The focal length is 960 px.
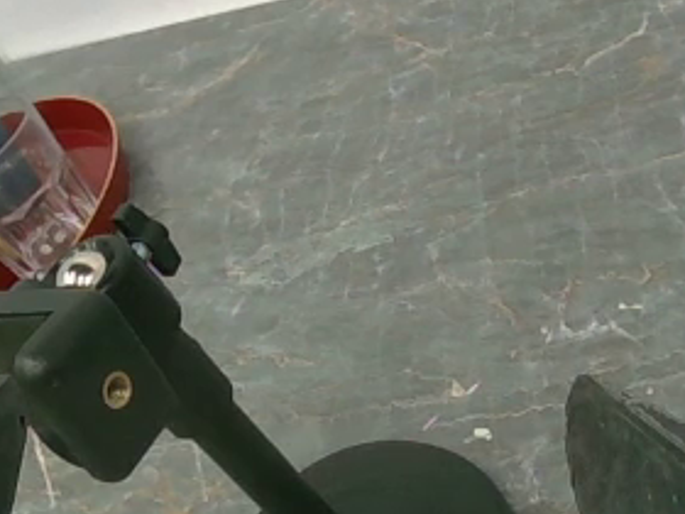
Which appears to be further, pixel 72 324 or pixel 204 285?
pixel 204 285

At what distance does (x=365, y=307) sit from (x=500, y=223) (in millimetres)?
72

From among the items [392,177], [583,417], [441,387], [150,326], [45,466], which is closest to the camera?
[583,417]

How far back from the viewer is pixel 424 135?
51.2cm

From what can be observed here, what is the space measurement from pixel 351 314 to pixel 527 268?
0.084 meters

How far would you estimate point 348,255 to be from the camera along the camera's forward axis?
18.62 inches

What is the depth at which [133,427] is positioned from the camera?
0.648 ft

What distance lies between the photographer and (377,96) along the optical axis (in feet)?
1.834

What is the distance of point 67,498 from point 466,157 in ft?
0.835

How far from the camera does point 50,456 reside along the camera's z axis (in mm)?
469

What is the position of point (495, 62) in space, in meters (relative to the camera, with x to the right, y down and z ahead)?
(0.083, -0.107, 0.530)

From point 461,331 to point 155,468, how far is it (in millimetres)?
152

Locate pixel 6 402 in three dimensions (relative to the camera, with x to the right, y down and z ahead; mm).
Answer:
(-51, 22, 143)

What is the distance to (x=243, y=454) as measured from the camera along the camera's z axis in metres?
0.270

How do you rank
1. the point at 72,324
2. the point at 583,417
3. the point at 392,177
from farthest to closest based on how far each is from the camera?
the point at 392,177 > the point at 72,324 > the point at 583,417

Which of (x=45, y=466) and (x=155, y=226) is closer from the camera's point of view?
(x=155, y=226)

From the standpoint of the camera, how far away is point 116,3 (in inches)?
32.50

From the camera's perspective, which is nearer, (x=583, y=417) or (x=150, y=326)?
(x=583, y=417)

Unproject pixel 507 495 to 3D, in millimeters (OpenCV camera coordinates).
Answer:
(59, 85, 343)

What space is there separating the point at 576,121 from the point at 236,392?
208 millimetres

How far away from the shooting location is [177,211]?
22.58 inches

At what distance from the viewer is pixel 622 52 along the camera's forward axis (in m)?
0.487

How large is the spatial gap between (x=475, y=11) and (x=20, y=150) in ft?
0.910
